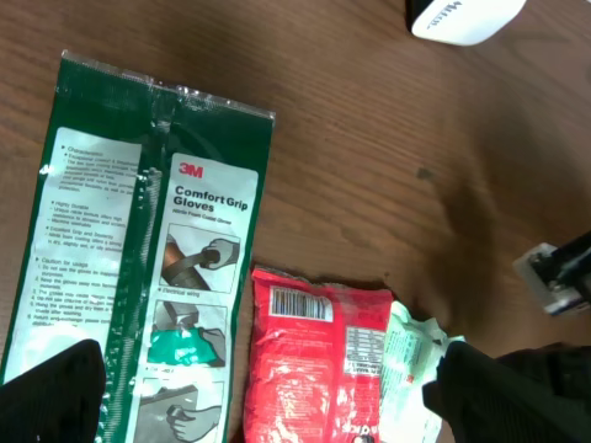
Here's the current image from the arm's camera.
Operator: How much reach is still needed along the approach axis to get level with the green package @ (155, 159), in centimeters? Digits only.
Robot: 17.4
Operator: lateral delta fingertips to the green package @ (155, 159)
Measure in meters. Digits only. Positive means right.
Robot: -0.072
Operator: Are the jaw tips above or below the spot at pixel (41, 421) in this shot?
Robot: above
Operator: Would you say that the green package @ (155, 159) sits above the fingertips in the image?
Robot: yes
